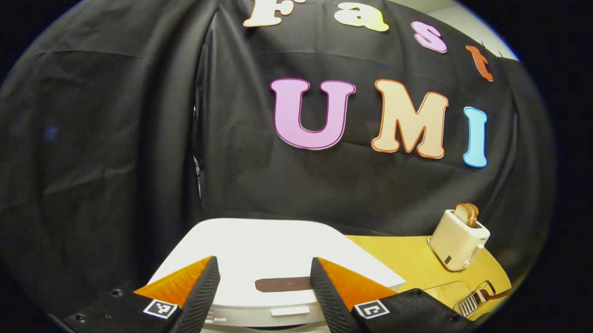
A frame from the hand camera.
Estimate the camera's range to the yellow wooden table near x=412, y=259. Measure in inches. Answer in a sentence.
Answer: The distance from the camera to the yellow wooden table near x=412, y=259 is 18.4 inches.
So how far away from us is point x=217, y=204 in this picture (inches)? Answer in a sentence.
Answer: Point x=217, y=204 sits 27.5 inches from the camera.
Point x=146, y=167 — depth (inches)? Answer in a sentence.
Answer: Judging by eye, point x=146, y=167 is 17.6 inches from the camera.
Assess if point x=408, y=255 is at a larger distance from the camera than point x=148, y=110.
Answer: Yes.
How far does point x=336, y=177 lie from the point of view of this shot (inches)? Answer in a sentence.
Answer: The picture puts point x=336, y=177 at a depth of 27.1 inches.
